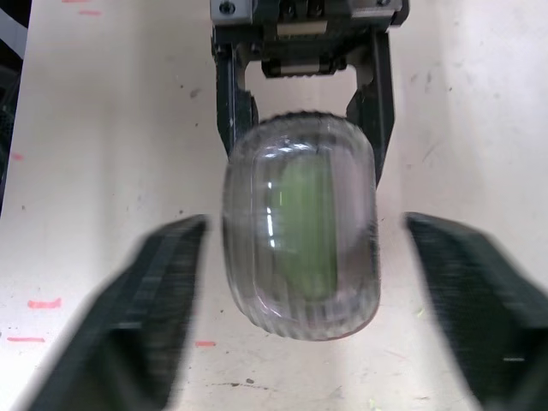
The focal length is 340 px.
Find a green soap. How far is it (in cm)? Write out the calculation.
Pixel: (303, 201)
Opposite edges: (300, 156), (310, 300)
Apparent size = √((310 - 300)² + (300 - 156)²) = 144 px
Actual size ≈ 3.9 cm
Distance from the camera = focal length · actual size / apparent size = 340 · 3.9 / 144 = 9.2 cm
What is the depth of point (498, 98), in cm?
19.9
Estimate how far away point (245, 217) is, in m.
0.095
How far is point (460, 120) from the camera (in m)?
0.198
